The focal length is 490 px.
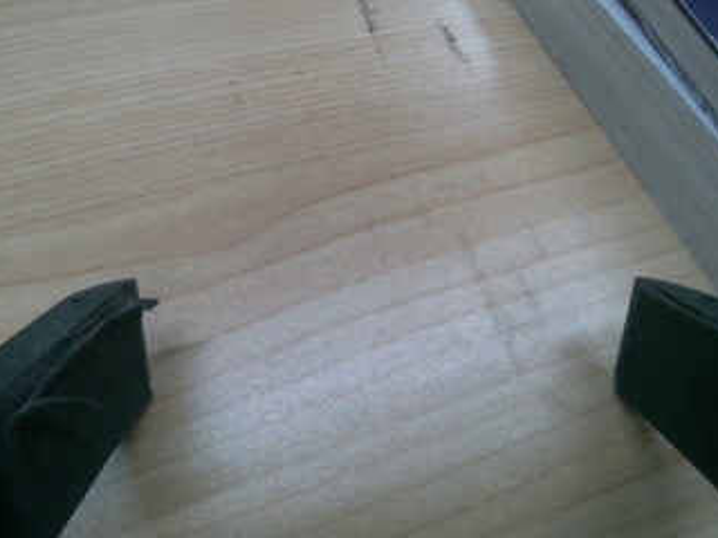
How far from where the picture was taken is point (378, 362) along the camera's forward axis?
3.92 inches

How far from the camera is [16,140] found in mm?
119

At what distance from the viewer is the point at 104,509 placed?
85 millimetres

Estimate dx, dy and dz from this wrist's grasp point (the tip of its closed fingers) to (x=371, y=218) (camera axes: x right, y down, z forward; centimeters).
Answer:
(0.0, -1.8, 0.1)

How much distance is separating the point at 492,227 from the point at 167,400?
8.0cm

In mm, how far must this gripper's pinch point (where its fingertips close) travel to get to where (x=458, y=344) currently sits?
23

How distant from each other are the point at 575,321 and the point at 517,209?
0.095 ft

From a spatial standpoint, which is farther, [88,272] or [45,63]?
[45,63]

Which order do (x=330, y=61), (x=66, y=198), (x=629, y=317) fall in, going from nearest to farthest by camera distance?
(x=629, y=317)
(x=66, y=198)
(x=330, y=61)

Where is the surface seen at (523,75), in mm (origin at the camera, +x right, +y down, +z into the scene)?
(45, -54, 137)

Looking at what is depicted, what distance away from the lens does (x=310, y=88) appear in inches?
5.16

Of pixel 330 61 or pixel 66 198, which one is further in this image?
pixel 330 61

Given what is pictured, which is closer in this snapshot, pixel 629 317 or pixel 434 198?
pixel 629 317

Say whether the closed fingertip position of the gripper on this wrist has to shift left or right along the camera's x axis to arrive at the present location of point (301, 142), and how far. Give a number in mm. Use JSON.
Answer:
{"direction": "left", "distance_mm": 18}

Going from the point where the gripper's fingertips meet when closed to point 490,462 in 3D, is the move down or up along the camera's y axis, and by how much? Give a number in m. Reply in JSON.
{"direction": "down", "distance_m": 0.030}

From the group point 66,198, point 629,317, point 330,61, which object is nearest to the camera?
point 629,317

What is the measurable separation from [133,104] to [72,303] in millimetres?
75

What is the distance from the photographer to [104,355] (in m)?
0.07

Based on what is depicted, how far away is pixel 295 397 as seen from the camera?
96 millimetres

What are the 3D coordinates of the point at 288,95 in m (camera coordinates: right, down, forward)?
(-0.019, -0.047, 0.130)

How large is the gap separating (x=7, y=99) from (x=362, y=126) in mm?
97

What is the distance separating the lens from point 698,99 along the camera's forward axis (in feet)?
0.34

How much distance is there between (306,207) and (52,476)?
0.242 ft

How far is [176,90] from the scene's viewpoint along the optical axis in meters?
0.13

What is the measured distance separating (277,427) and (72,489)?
0.122ft

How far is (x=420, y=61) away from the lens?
13.7cm

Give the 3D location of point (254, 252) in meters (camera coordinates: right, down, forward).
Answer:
(-0.024, -0.004, 0.109)
